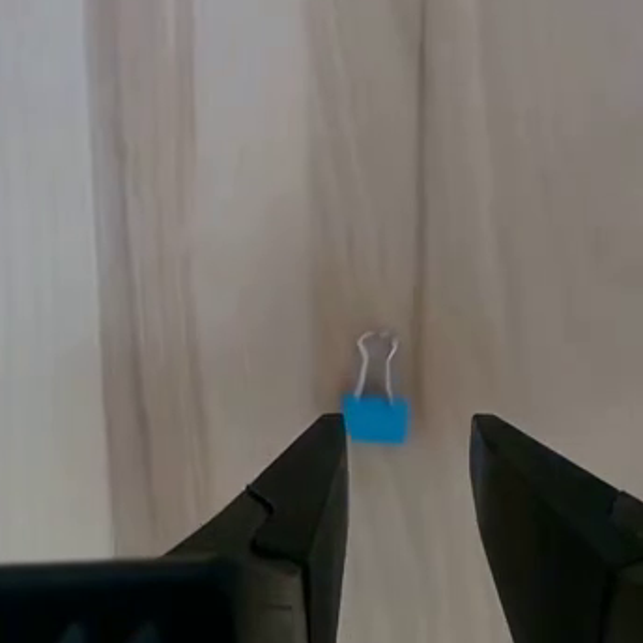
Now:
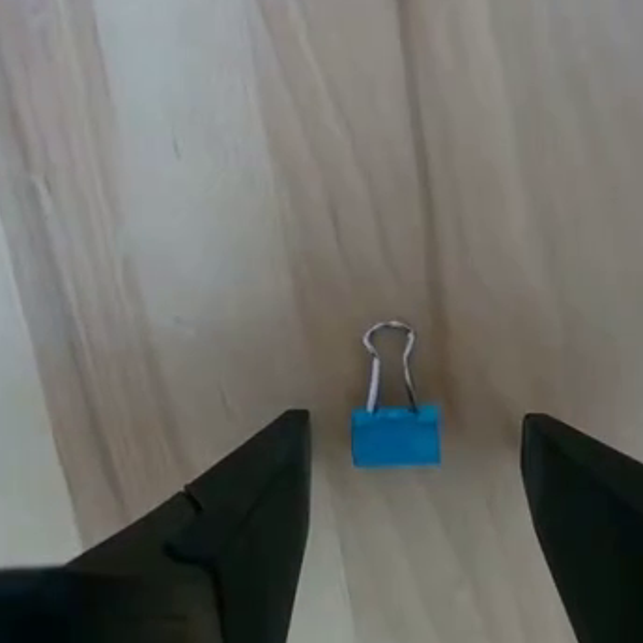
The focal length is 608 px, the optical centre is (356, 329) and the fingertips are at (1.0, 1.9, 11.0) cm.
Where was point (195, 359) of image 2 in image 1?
[230, 351]
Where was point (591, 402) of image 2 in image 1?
[524, 404]
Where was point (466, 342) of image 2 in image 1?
[435, 354]
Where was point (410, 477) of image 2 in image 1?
[378, 452]
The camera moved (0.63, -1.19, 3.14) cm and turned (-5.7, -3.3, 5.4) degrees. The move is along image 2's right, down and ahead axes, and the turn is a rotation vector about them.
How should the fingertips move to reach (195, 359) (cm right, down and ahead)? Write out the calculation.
Match in image 1: (230, 351)
Lens distortion: small
With the camera's turn undone = (230, 351) rotated by (5.7, 3.3, -5.4) degrees = (266, 301)
Parallax in x = 266 - 195 = 71 px
Pixels from centre = 266 - 356 = -90 px
Depth = (focal length * move right - pixels from centre * move ahead) / parallax = (608 * 0.63 - (-90) * 3.14) / 71 = (383.04 - (-282.6)) / 71 = 665.64 / 71 = 9.4 cm
Right of the camera = (x - centre x) * depth / focal length = (195 - 356) * 9.4 / 608 = -2.5 cm
Down from the camera = (y - centre y) * depth / focal length = (359 - 329) * 9.4 / 608 = 0.5 cm
Offset = (right, down, depth) - fingertips = (-2.5, 0.5, 9.4) - (1.0, 1.9, 11.0) = (-3.5, -1.4, -1.6) cm
If I closed now, would that point be between the fingertips? no
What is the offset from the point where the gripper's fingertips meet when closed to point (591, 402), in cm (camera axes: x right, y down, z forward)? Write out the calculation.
Match in image 1: (524, 404)
Lens distortion: small
With the camera's turn undone = (524, 404) rotated by (5.7, 3.3, -5.4) degrees = (565, 326)
Parallax in y = 326 - 402 = -76 px
Pixels from centre = 326 - 329 = -3 px
Depth = (focal length * move down - pixels from centre * move ahead) / parallax = (608 * (-1.19) - (-3) * 3.14) / (-76) = (-723.52 - (-9.42)) / (-76) = -714.1 / (-76) = 9.4 cm
Right of the camera = (x - centre x) * depth / focal length = (591 - 356) * 9.4 / 608 = 3.6 cm
Down from the camera = (y - centre y) * depth / focal length = (402 - 329) * 9.4 / 608 = 1.1 cm
Offset = (right, down, depth) - fingertips = (3.6, 1.1, 9.4) - (1.0, 1.9, 11.0) = (2.6, -0.8, -1.6) cm
If I closed now, would that point be between the fingertips? maybe
